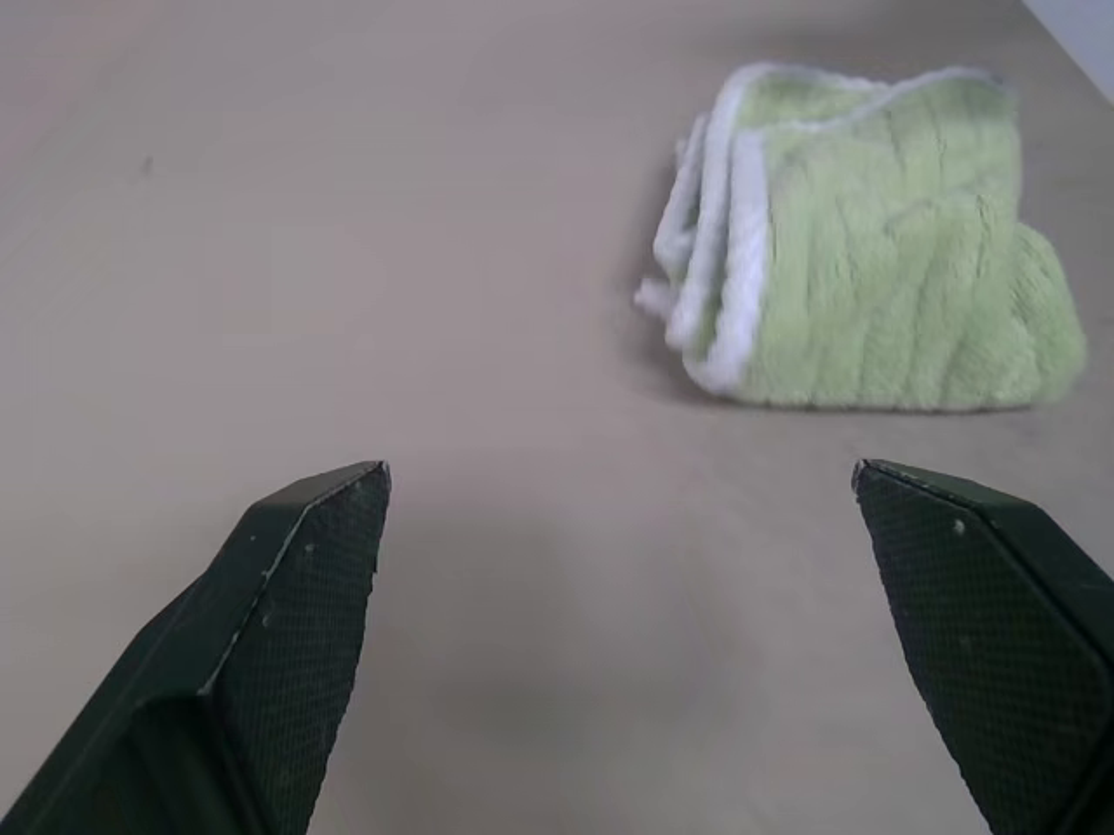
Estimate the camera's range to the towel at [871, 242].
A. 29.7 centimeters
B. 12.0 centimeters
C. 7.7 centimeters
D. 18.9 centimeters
D

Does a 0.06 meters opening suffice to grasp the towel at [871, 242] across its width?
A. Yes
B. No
B

